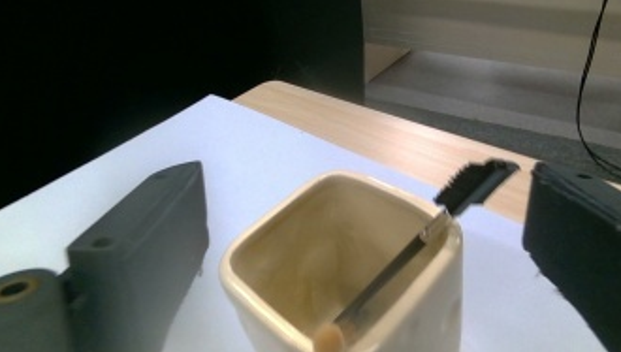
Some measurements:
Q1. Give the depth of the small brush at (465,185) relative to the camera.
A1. 5.6 in

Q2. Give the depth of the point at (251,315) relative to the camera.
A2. 6.3 in

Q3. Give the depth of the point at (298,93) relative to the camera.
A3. 22.4 in

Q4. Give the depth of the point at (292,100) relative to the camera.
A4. 21.7 in

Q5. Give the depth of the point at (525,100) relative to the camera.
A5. 60.5 in

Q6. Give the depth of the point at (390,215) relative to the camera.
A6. 7.8 in

